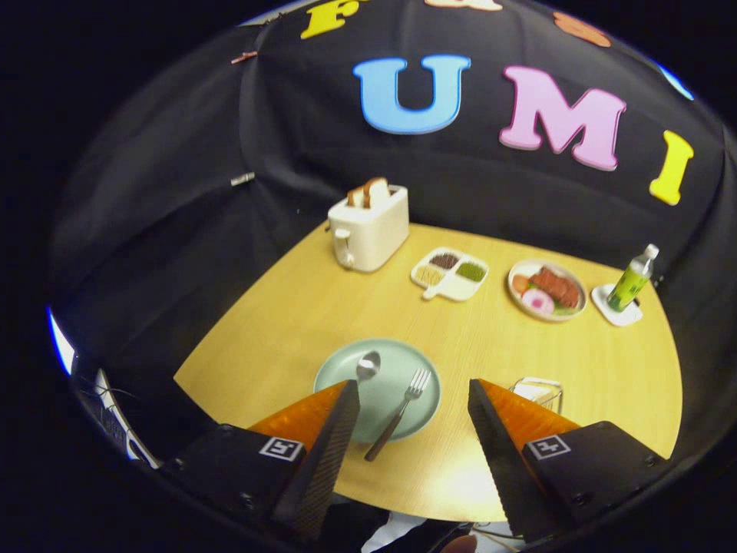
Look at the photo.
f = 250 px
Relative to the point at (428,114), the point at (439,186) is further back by 15.2 cm.
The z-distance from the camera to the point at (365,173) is 73.2 cm.
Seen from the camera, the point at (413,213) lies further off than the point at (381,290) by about 19.0 cm.
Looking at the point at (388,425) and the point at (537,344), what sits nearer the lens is the point at (388,425).
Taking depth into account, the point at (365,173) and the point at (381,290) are 43.4 cm apart.
